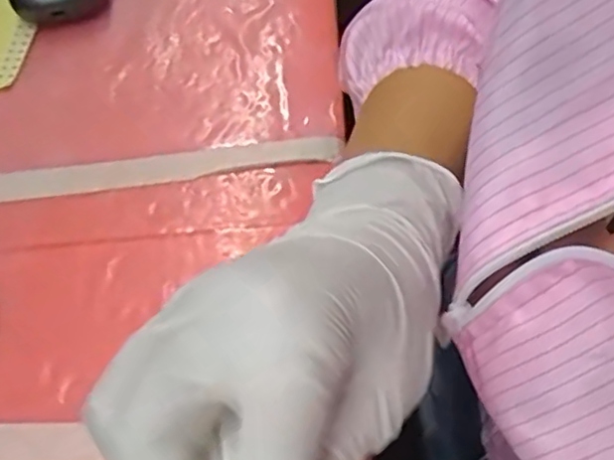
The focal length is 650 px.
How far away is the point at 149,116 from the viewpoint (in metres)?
0.39

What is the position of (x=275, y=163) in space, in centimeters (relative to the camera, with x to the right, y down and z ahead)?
(-1.7, -3.7, 36.2)

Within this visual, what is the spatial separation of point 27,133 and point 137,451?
0.949ft

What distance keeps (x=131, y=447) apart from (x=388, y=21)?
228mm

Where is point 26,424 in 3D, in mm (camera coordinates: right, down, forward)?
(-122, 85, 300)

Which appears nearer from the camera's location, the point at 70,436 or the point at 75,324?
the point at 70,436

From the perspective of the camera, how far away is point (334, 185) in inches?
9.96

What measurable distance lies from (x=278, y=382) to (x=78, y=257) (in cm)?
21.7

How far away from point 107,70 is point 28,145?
0.07 meters

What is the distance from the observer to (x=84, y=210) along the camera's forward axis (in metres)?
0.36

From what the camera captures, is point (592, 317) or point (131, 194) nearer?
point (592, 317)

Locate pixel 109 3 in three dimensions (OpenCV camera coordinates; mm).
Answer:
(-126, -147, 436)

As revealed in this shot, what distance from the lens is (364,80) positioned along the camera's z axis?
1.053ft

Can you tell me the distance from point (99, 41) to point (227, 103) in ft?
0.34

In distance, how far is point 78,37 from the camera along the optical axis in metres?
0.43

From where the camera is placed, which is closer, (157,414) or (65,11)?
(157,414)

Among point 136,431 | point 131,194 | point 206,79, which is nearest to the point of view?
point 136,431

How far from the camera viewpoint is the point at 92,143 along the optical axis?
14.96 inches

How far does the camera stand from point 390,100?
0.30 m

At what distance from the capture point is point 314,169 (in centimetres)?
35.4

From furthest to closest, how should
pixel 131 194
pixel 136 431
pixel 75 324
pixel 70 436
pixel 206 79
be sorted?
pixel 206 79 > pixel 131 194 > pixel 75 324 > pixel 70 436 > pixel 136 431

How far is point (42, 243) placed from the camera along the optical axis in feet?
1.15
